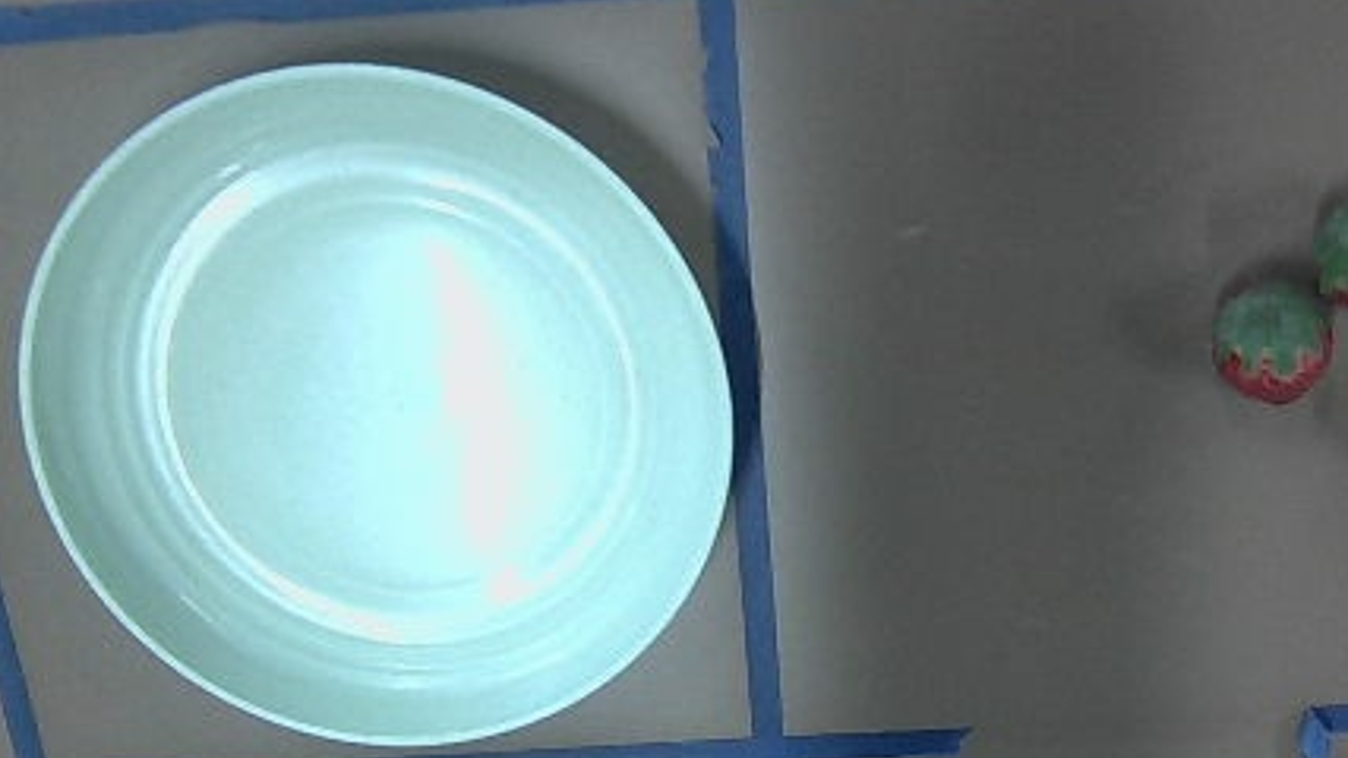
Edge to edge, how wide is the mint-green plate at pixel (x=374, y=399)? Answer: I'd estimate 0.196 m.
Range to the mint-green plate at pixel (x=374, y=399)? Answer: Somewhere near 0.429 m.
